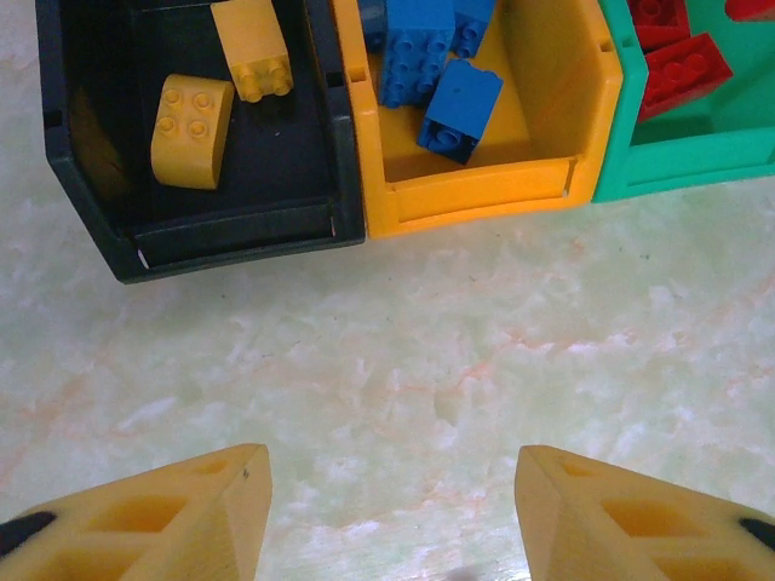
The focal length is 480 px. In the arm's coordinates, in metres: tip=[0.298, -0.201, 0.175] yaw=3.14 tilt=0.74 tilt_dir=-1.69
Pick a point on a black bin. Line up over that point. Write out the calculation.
Black bin: pixel (73, 182)
Spot straight below the gripper: (363, 413)
Offset right in the image ≈ -0.121 m
Offset up in the image ≈ 0.091 m
Image right, in the arm's axes = (cos(yaw), sin(yaw)) = (cos(3.14), sin(3.14)) = (-1.000, 0.002)
Image up, in the arm's axes = (-sin(yaw), cos(yaw)) = (-0.002, -1.000)
Move = offset right × image right + offset up × image up = -0.121 × (-1.000, 0.002) + 0.091 × (-0.002, -1.000) = (0.121, -0.091) m
Target = tip + move = (0.298, -0.201) + (0.121, -0.091) = (0.419, -0.292) m
Distance to move = √(0.121² + (-0.091)²) = 0.151 m
Lined up before the move (within 0.02 m)? 0.151 ≥ 0.02, so no
